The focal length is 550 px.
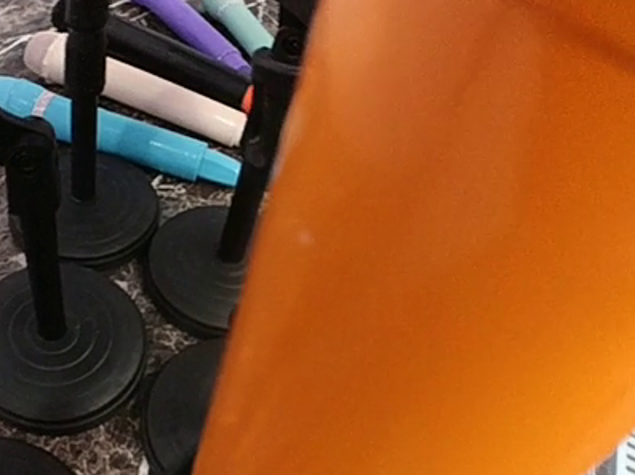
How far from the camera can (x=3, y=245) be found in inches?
12.94

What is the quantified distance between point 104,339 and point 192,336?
5.8 cm

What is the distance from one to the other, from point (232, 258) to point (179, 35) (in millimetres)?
319

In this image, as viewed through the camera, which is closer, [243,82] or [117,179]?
[117,179]

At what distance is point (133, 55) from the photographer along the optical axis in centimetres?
48.4

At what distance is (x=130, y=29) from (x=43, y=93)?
0.139 m

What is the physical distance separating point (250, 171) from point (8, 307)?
16.2cm

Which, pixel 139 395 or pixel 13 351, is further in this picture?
pixel 139 395

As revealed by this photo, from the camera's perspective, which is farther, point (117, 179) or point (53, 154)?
point (117, 179)

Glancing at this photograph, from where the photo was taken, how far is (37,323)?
279 mm

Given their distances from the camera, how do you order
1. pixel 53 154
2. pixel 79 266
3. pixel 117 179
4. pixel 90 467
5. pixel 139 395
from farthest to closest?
1. pixel 117 179
2. pixel 79 266
3. pixel 139 395
4. pixel 90 467
5. pixel 53 154

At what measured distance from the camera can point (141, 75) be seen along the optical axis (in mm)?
445

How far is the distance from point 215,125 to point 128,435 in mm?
266

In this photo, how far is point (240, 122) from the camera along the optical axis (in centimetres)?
45.3

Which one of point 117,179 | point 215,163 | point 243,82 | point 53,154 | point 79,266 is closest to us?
point 53,154

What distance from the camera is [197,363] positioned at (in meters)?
0.300

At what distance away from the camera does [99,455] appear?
262mm

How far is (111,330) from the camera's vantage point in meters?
0.296

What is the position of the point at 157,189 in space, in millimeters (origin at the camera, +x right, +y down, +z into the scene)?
(-121, -38, 406)

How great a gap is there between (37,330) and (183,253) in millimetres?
108

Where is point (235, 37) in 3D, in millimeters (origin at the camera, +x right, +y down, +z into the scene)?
(-85, -223, 579)

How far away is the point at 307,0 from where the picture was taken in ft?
0.679

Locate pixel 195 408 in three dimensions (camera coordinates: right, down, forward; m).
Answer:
(-0.064, 0.092, 0.280)
